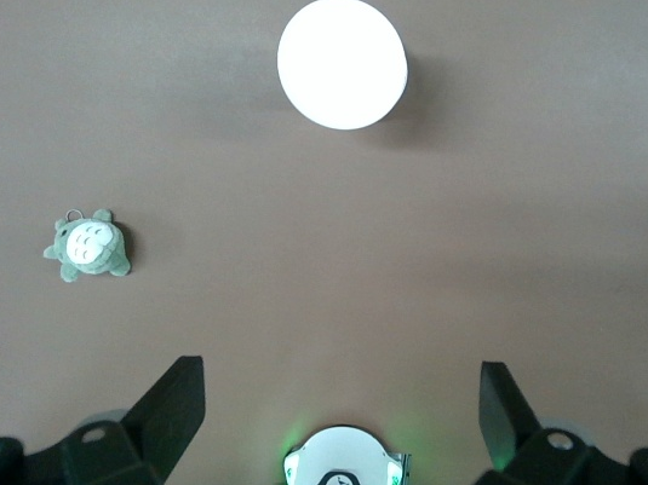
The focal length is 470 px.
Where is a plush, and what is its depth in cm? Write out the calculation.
Location: (90, 247)
Edge pixels: (45, 249), (122, 239)
Apparent span = sqrt((122 - 45)^2 + (249 - 239)^2) = 78 px
True span: about 11.0 cm
Depth = focal length * true span / apparent span = 470 * 11.0 / 78 = 66.3 cm
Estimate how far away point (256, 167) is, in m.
0.663
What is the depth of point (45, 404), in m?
0.747
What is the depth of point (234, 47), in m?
0.631
